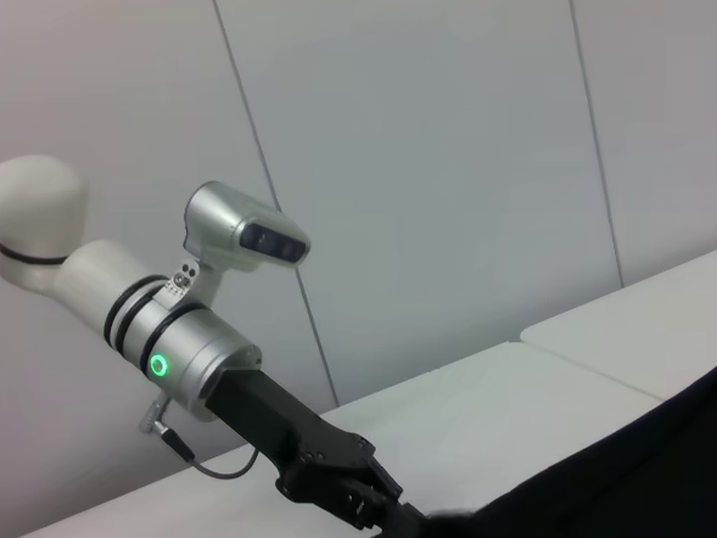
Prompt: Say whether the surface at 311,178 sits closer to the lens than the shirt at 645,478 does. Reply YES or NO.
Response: NO

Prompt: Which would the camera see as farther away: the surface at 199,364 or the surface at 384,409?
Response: the surface at 384,409

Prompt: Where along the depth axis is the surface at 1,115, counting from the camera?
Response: approx. 68.8 centimeters

